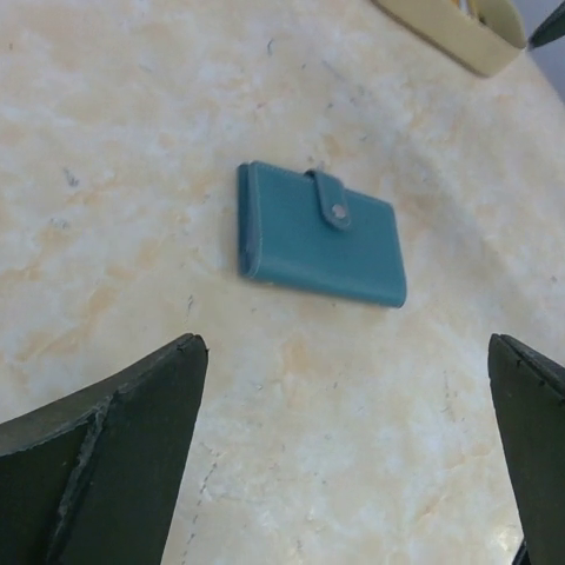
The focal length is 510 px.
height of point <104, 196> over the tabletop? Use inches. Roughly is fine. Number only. 0
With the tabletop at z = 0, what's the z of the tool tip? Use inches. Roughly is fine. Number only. 4
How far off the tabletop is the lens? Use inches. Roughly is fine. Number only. 9
